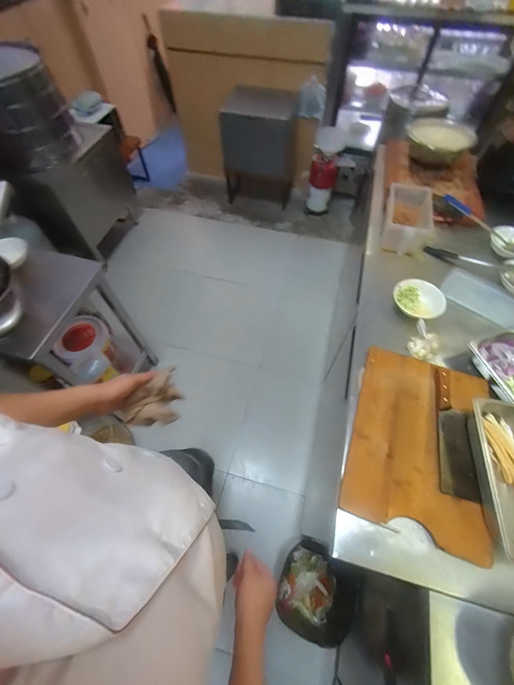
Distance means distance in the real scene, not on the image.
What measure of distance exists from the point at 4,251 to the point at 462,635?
1.73m

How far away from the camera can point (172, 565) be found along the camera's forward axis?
25.8 cm

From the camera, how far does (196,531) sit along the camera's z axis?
33.5 cm

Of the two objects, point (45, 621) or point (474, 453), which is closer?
point (45, 621)

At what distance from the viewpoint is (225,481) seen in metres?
1.46

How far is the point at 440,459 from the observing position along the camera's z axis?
701mm

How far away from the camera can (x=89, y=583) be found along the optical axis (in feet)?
0.64

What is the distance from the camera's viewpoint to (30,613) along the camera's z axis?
5.97 inches

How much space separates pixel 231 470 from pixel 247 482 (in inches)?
3.97

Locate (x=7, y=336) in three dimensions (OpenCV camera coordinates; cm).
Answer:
(-84.9, -2.1, 99.0)

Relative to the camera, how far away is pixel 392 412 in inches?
29.61

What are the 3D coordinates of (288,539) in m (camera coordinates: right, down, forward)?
(0.143, 0.901, 1.330)

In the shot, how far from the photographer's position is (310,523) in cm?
133.3

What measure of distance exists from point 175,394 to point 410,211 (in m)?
1.17

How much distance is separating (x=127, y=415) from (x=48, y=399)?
0.573 ft

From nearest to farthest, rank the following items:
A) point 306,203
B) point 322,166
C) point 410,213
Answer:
point 410,213 → point 322,166 → point 306,203

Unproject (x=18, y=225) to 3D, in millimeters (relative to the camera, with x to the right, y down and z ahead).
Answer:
(-1253, -616, 1531)

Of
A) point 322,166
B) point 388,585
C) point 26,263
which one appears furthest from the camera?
point 322,166

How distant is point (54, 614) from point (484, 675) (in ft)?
2.77

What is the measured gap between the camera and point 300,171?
8.319 ft

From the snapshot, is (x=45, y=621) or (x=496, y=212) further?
(x=496, y=212)

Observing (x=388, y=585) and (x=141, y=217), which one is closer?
(x=388, y=585)

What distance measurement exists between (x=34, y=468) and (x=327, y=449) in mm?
1386
